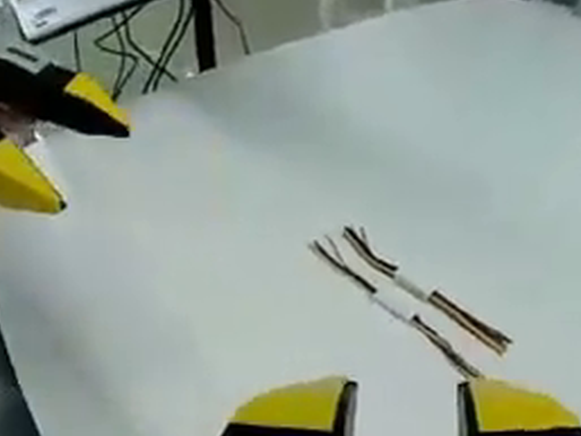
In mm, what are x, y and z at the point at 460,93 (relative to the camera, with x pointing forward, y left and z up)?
(580, -219, 163)

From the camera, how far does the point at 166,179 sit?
1.534ft

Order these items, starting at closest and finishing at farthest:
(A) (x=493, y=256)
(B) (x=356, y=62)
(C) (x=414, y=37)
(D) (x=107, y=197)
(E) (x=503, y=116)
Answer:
1. (A) (x=493, y=256)
2. (D) (x=107, y=197)
3. (E) (x=503, y=116)
4. (B) (x=356, y=62)
5. (C) (x=414, y=37)

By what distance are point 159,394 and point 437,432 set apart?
17.2 cm

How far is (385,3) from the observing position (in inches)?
135.22

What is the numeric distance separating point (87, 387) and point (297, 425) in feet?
0.843

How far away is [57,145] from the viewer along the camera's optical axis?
0.546 meters

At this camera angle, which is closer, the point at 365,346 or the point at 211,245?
the point at 365,346

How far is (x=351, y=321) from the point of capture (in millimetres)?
320

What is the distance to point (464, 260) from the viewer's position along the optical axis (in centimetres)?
35.2

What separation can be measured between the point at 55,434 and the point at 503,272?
34.2 centimetres

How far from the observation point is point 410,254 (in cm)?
36.4

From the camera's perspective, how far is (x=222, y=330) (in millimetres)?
323

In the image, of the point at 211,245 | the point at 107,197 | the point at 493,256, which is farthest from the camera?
the point at 107,197

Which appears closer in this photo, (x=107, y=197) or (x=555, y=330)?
(x=555, y=330)

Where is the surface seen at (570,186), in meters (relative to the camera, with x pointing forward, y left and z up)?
(0.409, -0.273, 0.028)

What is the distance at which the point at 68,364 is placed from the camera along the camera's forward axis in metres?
0.304

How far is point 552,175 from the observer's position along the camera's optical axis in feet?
1.398

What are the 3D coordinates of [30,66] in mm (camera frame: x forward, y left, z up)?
(239, 156, 81)

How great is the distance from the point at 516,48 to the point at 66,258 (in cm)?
74.1

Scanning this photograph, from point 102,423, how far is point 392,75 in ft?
1.828

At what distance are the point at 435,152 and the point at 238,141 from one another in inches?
8.31

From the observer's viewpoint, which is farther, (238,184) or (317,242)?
(238,184)
